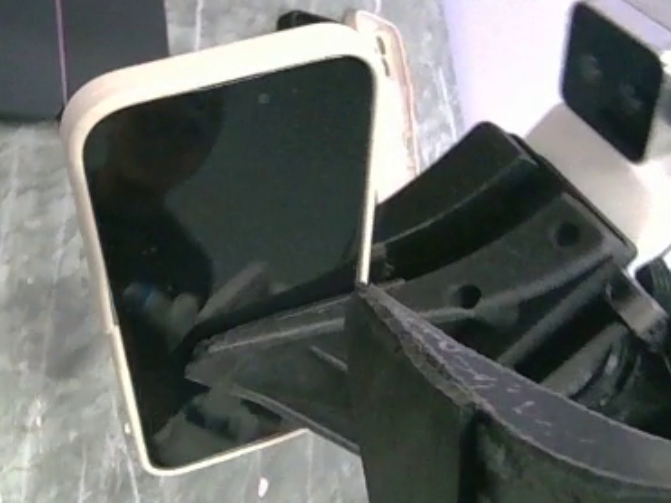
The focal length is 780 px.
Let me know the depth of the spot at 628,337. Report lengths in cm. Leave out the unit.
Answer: 25.4
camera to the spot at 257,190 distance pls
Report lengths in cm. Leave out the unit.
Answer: 18.4
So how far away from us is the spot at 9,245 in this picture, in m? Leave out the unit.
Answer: 0.282
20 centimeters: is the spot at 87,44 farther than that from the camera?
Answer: Yes.
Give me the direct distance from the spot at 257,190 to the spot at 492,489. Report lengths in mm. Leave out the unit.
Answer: 114
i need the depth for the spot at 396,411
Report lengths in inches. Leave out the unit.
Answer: 4.6
